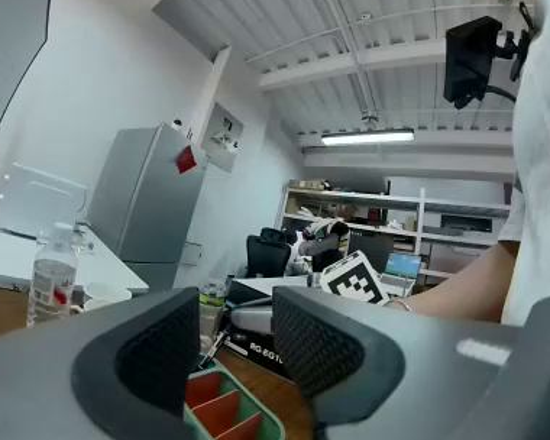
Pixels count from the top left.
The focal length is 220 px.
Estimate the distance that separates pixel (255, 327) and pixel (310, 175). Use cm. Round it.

approx 437 cm

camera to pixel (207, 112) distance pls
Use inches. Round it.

About 76 in.

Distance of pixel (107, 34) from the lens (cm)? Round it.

Pixel (107, 34) sits about 107 cm away.

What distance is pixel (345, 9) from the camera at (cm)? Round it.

Roughly 145 cm.

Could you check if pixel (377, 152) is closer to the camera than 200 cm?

no

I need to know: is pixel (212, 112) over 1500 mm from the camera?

yes

